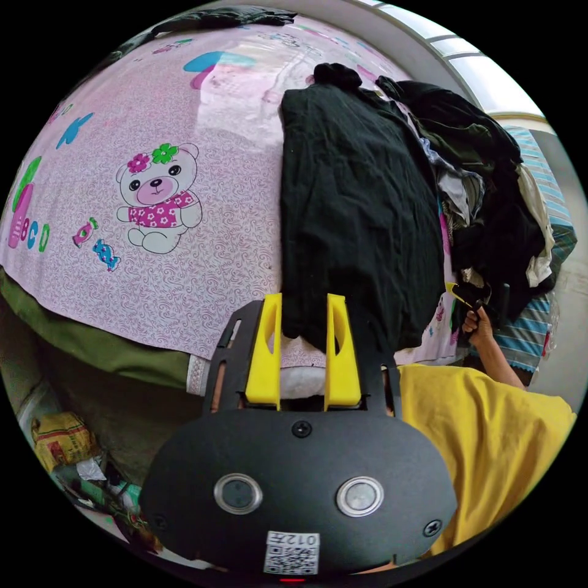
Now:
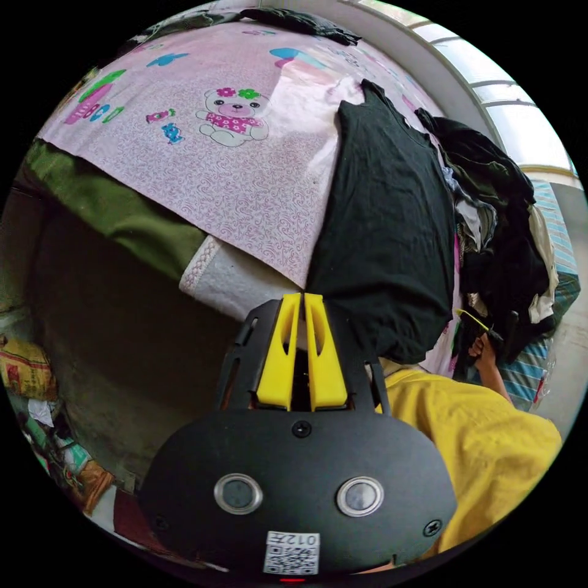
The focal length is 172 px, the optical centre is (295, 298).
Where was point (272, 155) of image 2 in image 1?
[216, 243]
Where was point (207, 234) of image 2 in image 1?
[190, 354]
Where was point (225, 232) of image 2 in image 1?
[203, 350]
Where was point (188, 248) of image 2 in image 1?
[182, 369]
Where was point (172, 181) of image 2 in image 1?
[135, 316]
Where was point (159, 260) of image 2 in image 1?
[163, 380]
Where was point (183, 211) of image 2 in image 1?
[159, 342]
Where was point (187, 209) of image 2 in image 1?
[162, 340]
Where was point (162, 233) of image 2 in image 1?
[153, 363]
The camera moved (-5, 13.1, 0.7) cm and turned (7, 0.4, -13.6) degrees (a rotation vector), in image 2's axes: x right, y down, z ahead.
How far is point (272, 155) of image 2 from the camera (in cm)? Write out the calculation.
Same point in image 1: (216, 243)
Lens distortion: too large to triangulate
Depth by eye ≈ 18.5 cm
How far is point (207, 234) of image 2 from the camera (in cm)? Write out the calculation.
Same point in image 1: (190, 354)
Lens distortion: too large to triangulate
Depth by eye ≈ 17.2 cm
